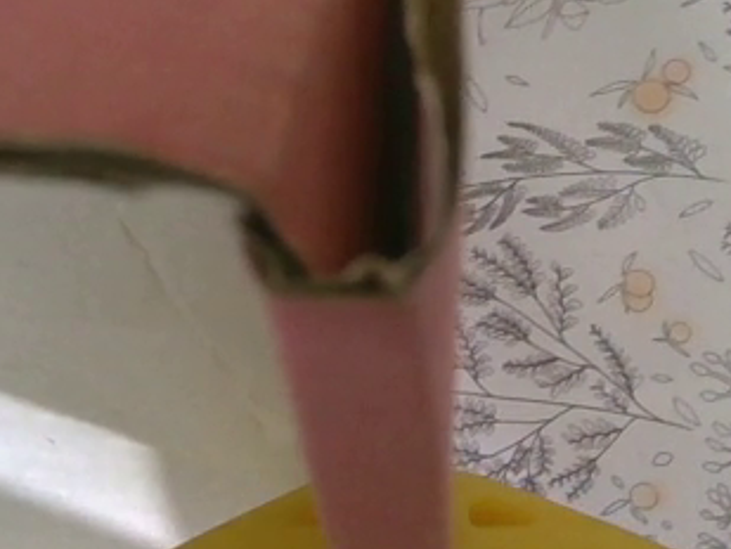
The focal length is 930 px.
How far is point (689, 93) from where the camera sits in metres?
0.286

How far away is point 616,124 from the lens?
29.1 centimetres

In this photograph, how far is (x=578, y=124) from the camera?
29.3 cm

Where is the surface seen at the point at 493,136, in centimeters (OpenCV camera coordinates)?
(4.2, -4.5, 29.7)

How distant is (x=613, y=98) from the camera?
29.0 cm

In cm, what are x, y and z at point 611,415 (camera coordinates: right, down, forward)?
(8.0, 4.5, 30.5)

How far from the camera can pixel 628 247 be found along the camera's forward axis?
0.296 m

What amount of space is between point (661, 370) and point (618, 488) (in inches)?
1.63

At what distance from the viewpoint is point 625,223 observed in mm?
295

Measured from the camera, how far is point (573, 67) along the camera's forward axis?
290 mm

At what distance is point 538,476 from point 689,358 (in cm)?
6.3

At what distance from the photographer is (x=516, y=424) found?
0.310m

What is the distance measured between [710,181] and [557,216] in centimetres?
5.0

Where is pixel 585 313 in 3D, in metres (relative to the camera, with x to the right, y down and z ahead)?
(0.071, 0.012, 0.301)

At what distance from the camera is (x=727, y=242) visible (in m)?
0.291
